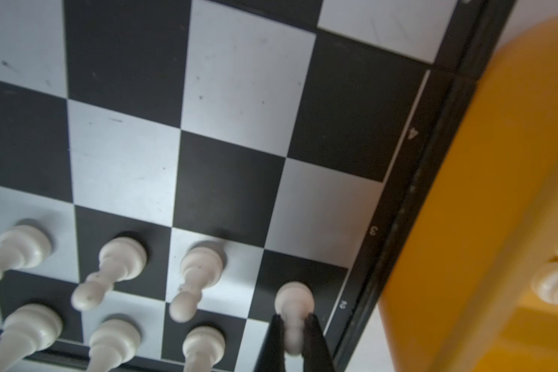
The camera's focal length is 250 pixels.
**Question:** How far would the fingers have to move in a straight line to touch the board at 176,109? (Unit: inches)
**Answer:** Approximately 3.2 inches.

**Question:** Compute the x-y correction (gripper frame, no approach) needed to point the gripper at the white pawn at 123,255. (Unit: inches)
**Answer:** I'd say 2.4 inches left and 0.9 inches up.

**Question:** would 1 inch of forward travel leave the gripper short of the white pawn at 123,255
**Answer:** No

